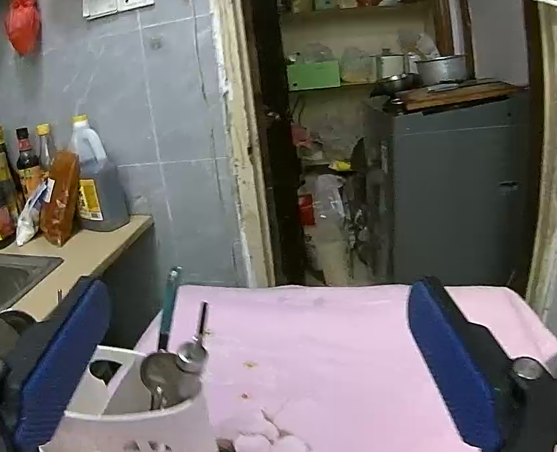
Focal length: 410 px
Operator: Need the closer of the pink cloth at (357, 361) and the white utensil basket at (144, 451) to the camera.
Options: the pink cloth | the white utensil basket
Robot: the white utensil basket
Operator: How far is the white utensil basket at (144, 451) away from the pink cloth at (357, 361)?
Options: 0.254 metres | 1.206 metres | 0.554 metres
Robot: 0.254 metres
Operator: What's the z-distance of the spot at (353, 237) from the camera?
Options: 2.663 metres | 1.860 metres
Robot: 1.860 metres
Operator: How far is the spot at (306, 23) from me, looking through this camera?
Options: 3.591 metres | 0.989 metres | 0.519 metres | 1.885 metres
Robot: 1.885 metres
